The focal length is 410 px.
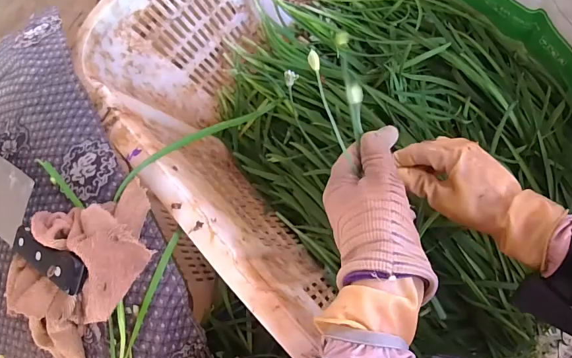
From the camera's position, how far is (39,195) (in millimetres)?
342

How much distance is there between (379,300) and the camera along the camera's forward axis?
23.1cm

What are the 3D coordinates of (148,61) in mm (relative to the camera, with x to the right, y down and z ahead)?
(-178, -156, 493)

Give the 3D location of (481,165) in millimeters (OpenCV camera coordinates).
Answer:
(165, -15, 315)

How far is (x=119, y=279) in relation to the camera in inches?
11.16

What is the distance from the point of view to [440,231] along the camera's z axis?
1.494 feet

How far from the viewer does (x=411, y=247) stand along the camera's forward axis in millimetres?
249

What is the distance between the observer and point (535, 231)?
0.901 feet

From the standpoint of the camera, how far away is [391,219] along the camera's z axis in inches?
10.10

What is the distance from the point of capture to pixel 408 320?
0.779 feet

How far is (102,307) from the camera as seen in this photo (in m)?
0.28

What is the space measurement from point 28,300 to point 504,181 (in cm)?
41.7

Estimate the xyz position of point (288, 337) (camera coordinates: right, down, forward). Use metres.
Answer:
(0.002, 0.118, 0.288)

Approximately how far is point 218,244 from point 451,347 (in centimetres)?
33.4
